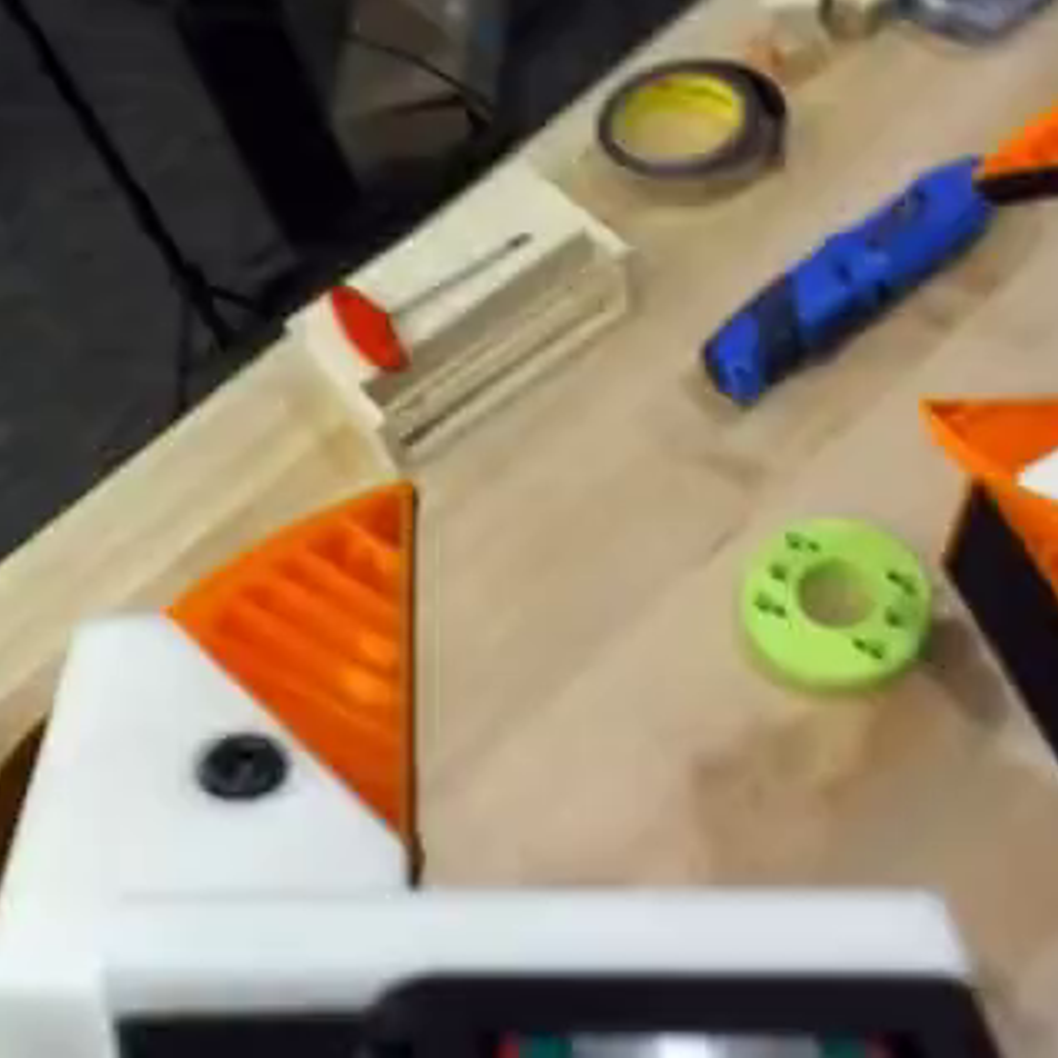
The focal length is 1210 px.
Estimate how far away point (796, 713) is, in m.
0.585
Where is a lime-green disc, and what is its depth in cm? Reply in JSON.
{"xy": [836, 587], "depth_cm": 60.9}
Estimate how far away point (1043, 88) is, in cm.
74.9
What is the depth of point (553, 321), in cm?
73.5
